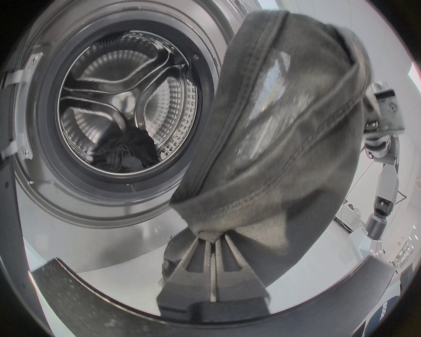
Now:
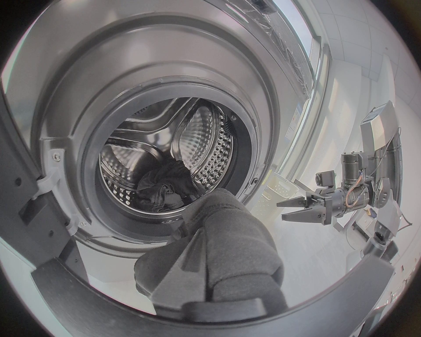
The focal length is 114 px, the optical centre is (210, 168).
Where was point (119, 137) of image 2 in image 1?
[83, 98]
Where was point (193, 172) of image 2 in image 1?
[158, 147]
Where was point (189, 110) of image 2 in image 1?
[158, 76]
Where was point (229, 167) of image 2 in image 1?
[193, 124]
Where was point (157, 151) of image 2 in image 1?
[121, 117]
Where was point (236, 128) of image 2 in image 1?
[199, 75]
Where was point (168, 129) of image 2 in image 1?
[134, 93]
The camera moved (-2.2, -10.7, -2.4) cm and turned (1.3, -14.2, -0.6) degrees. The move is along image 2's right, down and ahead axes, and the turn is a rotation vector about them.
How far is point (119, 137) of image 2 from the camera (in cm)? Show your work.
Match in image 1: (83, 98)
Lens distortion: too large to triangulate
Estimated depth ≈ 30.9 cm
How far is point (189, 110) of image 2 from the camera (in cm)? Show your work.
Match in image 1: (158, 76)
Lens distortion: too large to triangulate
Estimated depth ≈ 38.9 cm
